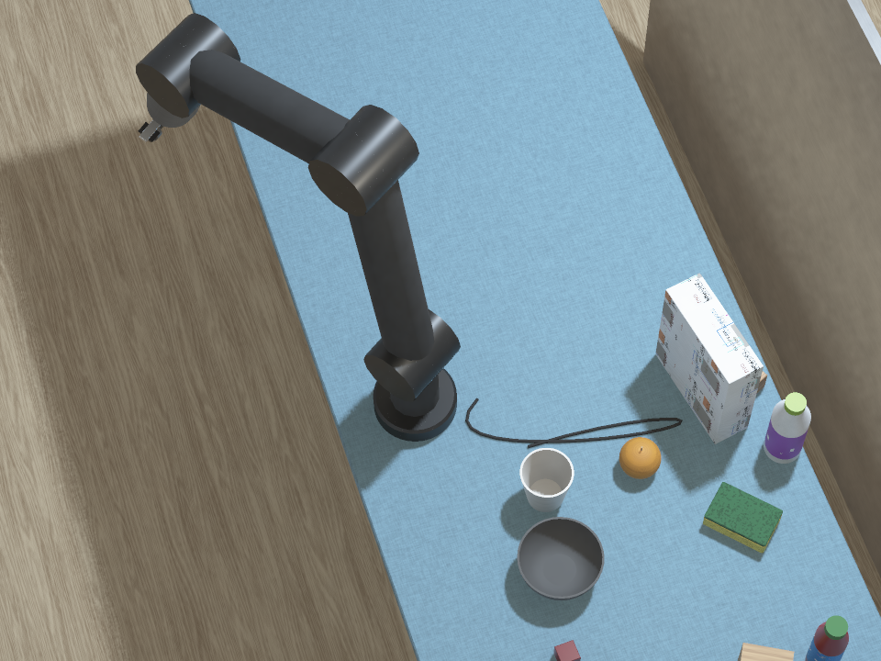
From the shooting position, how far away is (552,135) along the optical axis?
11.101 ft

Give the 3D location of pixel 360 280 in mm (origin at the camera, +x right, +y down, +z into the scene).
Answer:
(-123, -77, 3268)

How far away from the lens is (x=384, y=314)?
2.877 metres

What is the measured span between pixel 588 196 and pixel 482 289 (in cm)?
23.4

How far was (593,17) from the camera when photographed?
348.7 centimetres

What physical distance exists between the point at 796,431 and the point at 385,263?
2.191ft

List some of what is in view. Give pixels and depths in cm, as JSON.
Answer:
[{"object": "bowl", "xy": [560, 558], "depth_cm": 304.9}, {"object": "bottle", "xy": [829, 641], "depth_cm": 286.3}]

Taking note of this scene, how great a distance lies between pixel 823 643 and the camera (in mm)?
2872

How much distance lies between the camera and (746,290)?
420.8 cm

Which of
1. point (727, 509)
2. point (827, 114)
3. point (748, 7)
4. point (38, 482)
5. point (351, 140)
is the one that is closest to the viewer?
point (351, 140)

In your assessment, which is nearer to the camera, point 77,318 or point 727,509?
point 727,509

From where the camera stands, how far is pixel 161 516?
4.006 metres

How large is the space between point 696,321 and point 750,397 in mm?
143

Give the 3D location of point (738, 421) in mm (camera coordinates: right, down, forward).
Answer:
(432, 133, 3100)

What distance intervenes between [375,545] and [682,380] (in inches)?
39.93

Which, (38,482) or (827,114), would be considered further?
(38,482)

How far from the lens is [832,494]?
4004mm

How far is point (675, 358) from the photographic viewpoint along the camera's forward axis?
3.119 metres
